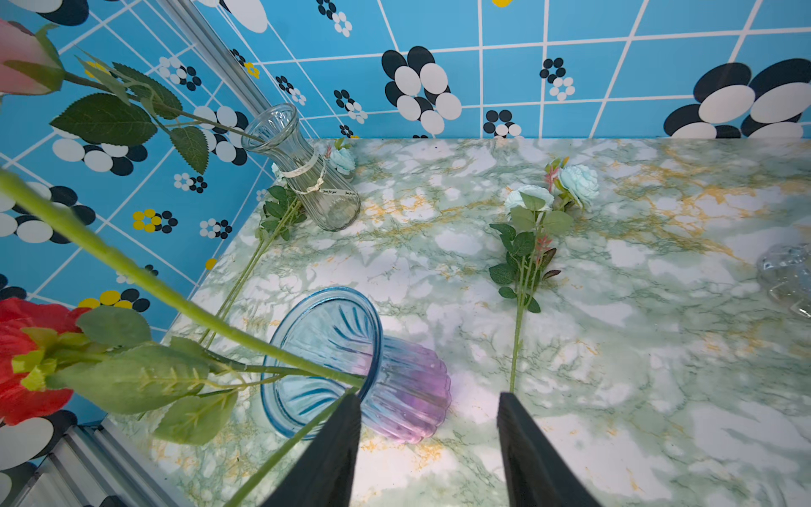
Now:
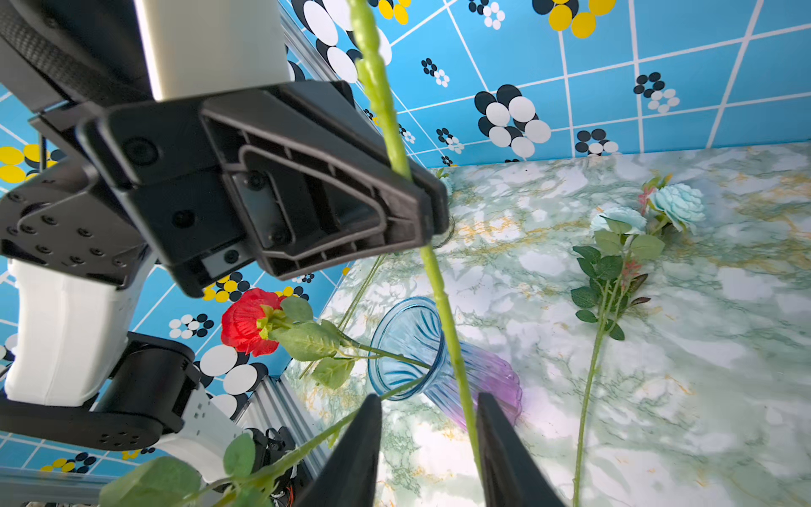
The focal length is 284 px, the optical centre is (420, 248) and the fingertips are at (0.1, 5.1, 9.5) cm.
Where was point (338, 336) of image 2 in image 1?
[205, 359]
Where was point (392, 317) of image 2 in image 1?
[297, 317]
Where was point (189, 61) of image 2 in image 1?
out of view
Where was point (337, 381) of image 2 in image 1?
[207, 430]
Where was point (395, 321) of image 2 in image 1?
[301, 322]
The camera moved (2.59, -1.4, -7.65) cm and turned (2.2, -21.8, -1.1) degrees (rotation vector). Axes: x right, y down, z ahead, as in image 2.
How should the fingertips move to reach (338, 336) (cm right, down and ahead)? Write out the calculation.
Match in image 1: (205, 359)
Lens distortion: small, but non-square pixels can throw off triangulation
Estimated depth ≈ 29.9 cm
Right of the camera ≈ -8.7 cm
Down from the camera ≈ 8.7 cm
Offset = (right, down, depth) − fingertips = (-8.7, 8.7, 29.9) − (0.1, 5.1, 9.5) = (-8.8, 3.6, 20.4) cm
Between the fingers? no
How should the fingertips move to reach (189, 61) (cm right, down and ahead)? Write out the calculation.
Match in image 1: out of view, so can't triangulate
Estimated depth ≈ 10.5 cm
Right of the camera ≈ -8.6 cm
Down from the camera ≈ -6.5 cm
Offset = (right, down, depth) − fingertips = (-8.6, -6.5, 10.5) − (0.1, 5.1, 9.5) = (-8.7, -11.6, 1.0) cm
Between the fingers? no
